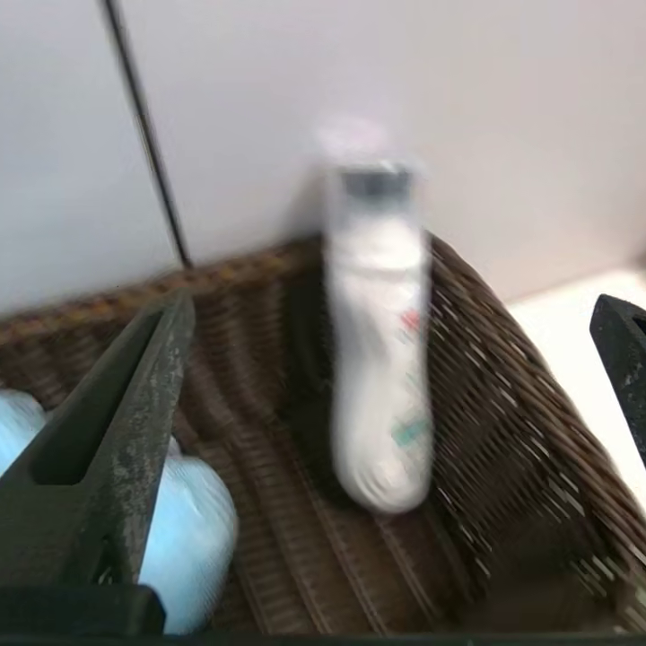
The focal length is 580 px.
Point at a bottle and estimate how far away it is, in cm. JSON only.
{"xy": [378, 257], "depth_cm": 22.8}
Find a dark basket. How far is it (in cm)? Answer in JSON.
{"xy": [525, 550], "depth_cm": 22.9}
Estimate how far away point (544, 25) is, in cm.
22.9
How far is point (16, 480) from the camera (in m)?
0.076
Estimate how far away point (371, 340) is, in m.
0.233
